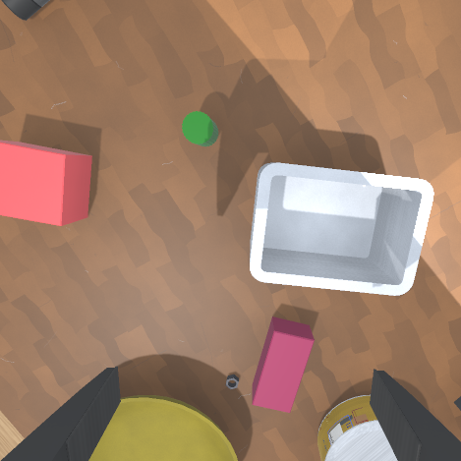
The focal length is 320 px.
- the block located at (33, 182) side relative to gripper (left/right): left
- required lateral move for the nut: left
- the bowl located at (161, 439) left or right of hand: left
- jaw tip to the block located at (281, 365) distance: 10.9 centimeters
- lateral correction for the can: right
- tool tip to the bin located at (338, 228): 13.6 centimeters
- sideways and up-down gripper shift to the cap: left by 2.8 centimeters; up by 11.0 centimeters
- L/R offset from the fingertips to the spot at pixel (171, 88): left by 5.1 centimeters
